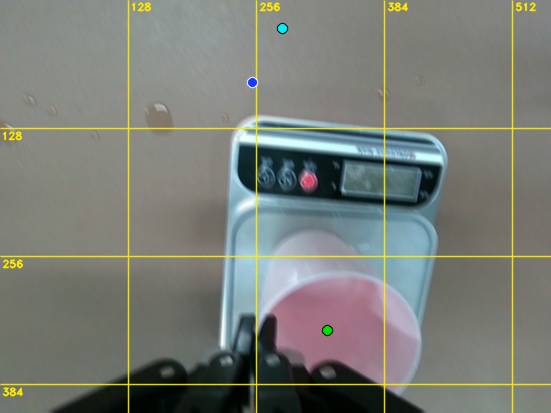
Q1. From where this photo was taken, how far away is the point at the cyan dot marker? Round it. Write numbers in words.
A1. Nine inches.

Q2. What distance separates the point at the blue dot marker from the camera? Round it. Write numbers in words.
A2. Nine inches.

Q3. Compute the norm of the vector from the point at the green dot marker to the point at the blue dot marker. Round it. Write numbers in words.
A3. Seven inches.

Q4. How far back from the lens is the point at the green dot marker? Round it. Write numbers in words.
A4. Nine inches.

